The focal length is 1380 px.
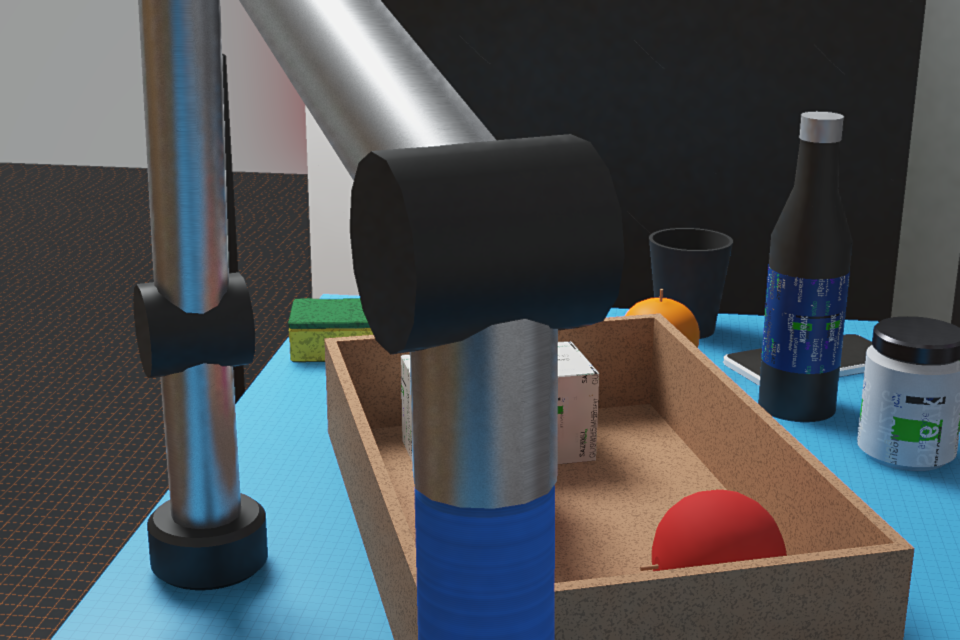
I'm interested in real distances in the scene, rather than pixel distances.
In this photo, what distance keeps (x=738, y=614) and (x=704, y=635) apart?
0.067ft

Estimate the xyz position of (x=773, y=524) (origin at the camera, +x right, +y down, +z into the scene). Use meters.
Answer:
(0.161, 0.112, 0.757)

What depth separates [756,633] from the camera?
0.712 meters

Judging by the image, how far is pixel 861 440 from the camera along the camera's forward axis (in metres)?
0.996

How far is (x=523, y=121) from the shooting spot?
1482 millimetres

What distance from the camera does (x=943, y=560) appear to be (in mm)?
857

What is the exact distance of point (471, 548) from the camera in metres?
0.383

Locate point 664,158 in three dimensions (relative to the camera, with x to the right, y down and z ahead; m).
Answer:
(0.197, -0.173, 1.474)

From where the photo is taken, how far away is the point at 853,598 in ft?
2.359

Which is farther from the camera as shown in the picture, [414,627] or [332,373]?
[332,373]

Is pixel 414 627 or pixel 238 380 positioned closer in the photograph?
pixel 414 627

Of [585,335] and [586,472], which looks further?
[585,335]

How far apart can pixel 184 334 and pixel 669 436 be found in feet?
1.331

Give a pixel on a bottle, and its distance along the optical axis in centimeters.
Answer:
(807, 283), 102.0 centimeters

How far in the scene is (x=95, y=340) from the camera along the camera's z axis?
385.3cm

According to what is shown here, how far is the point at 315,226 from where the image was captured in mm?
2552

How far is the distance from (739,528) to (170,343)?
0.328 meters

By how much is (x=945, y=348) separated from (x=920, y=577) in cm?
18.1

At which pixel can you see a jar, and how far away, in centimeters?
[911, 394], 95.3 centimeters
